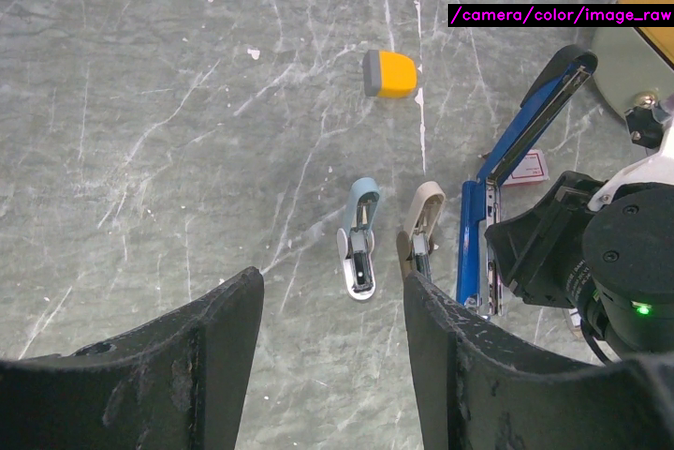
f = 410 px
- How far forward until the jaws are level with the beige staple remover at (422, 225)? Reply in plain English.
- The axial distance from the jaws to the beige staple remover at (422, 225) is 6.1 inches.
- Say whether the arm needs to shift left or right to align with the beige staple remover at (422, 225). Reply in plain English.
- To reach the beige staple remover at (422, 225), the hand has to go right.
